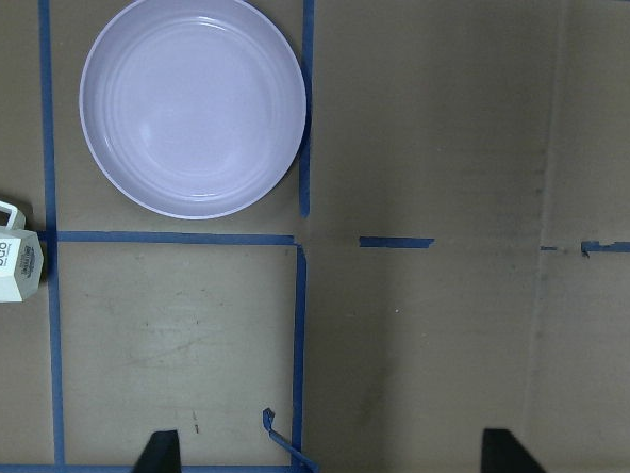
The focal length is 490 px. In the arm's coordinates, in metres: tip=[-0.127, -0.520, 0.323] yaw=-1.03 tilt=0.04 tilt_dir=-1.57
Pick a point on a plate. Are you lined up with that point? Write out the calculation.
Plate: pixel (193, 108)
Spot straight below the gripper: (296, 273)
Error right in the picture ~ -0.094 m
Error up in the picture ~ 0.158 m
Picture right, in the arm's axes = (cos(yaw), sin(yaw)) = (cos(-1.03), sin(-1.03)) = (0.515, -0.857)
Picture up, in the arm's axes = (-sin(yaw), cos(yaw)) = (0.857, 0.515)
Move = error right * picture right + error up * picture up = -0.094 * (0.515, -0.857) + 0.158 * (0.857, 0.515) = (0.087, 0.162) m
New position = tip + move = (-0.127, -0.520) + (0.087, 0.162) = (-0.040, -0.358) m
Length of the move = sqrt(0.087**2 + 0.162**2) = 0.184 m
Lined up (within 0.02 m)? 0.184 >= 0.02, so no
